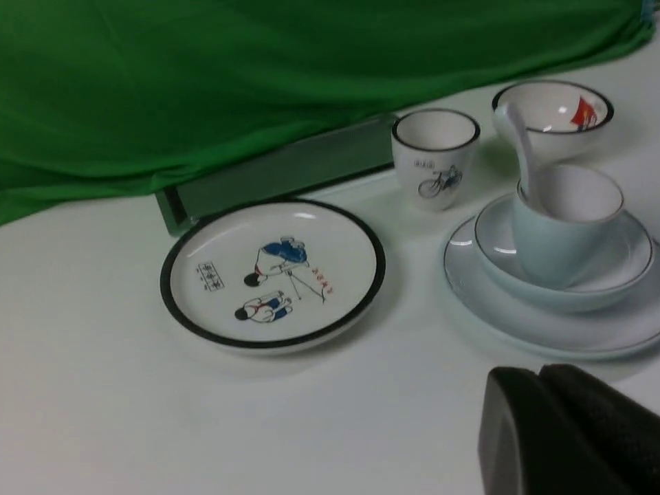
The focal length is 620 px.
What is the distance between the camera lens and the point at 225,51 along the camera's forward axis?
0.642 metres

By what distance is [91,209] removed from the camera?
0.638 m

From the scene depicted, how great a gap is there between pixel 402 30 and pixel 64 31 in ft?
1.191

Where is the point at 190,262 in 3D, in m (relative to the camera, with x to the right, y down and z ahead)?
(-0.124, 0.014, 0.544)

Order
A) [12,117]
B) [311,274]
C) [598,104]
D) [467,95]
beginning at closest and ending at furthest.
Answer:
[311,274], [12,117], [598,104], [467,95]

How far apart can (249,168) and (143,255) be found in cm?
16.2

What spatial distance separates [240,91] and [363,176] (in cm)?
16.2

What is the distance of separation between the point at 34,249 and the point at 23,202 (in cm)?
6.9

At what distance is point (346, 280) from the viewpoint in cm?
52.1

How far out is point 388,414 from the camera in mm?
429

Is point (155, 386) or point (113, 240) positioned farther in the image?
point (113, 240)

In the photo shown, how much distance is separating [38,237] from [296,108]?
1.017 feet

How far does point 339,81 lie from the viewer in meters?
0.714

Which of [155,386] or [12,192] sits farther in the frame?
[12,192]

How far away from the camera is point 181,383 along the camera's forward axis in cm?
45.5

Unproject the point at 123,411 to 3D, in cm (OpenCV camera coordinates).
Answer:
(-14.9, 11.8, 43.8)

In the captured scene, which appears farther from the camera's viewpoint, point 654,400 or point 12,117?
point 12,117

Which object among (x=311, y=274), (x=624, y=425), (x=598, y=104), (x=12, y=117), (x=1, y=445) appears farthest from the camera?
(x=598, y=104)

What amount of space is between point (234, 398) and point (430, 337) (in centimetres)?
15.5

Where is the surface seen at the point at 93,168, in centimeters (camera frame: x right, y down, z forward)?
(-24.8, -8.3, 64.1)

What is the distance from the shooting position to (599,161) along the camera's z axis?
657 millimetres

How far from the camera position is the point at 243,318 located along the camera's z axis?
0.495 meters

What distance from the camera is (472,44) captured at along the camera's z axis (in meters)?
0.764
